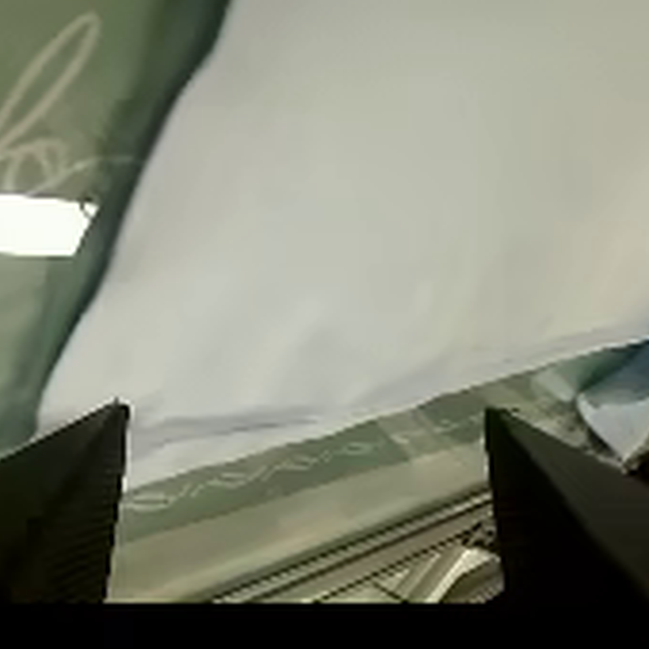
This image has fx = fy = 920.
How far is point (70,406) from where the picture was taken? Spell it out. Twenty-three centimetres.
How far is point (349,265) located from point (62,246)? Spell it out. Ten centimetres.
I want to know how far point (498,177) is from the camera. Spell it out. Thirty centimetres.
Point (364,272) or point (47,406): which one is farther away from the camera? Point (364,272).
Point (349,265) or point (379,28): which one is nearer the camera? Point (379,28).
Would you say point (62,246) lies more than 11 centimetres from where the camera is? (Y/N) Y.
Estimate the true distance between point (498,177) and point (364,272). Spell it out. Six centimetres.
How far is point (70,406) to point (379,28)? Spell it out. Twelve centimetres.
